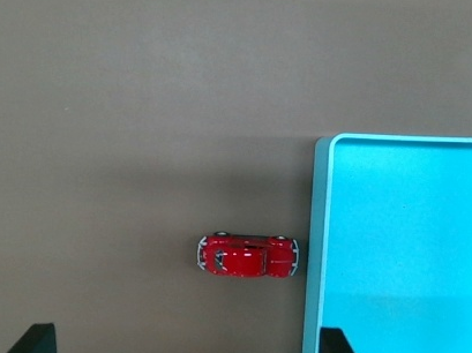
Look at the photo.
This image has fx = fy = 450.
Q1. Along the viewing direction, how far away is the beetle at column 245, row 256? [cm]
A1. roughly 48.4 centimetres

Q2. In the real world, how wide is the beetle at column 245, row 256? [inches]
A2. roughly 1.9 inches

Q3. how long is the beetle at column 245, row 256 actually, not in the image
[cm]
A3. roughly 11.5 centimetres

